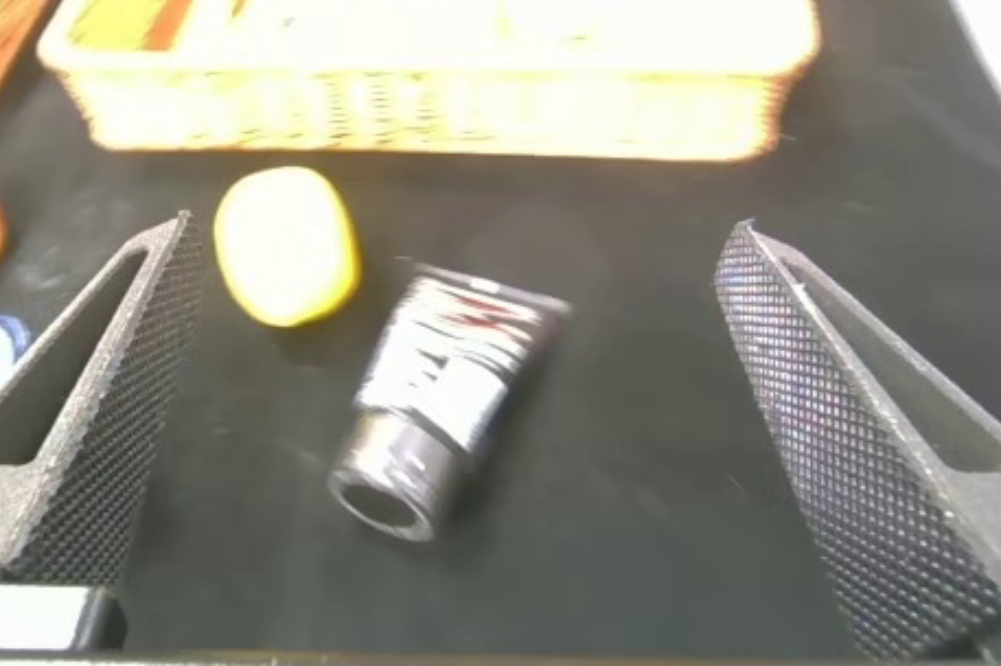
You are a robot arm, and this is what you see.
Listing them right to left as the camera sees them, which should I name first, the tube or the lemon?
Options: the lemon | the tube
the tube
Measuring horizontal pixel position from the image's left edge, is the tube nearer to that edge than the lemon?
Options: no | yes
no
